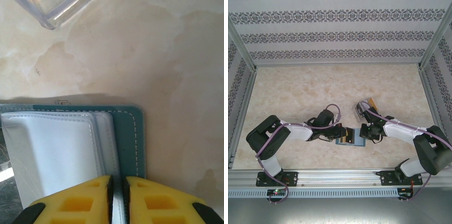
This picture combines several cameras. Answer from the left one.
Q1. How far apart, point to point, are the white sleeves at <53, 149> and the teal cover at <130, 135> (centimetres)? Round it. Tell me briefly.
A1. I get 4cm.

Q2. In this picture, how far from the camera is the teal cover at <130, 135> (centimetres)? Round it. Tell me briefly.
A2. I'd estimate 8cm.

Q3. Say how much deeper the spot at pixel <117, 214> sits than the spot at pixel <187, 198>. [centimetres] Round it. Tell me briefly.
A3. Roughly 3cm.

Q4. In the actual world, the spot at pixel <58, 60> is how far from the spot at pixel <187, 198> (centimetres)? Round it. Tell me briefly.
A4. Roughly 8cm in a straight line.

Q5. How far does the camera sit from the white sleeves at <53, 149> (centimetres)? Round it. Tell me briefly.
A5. Roughly 10cm from the viewpoint.

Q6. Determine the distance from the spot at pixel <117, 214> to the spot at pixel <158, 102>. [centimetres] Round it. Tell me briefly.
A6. Approximately 6cm.

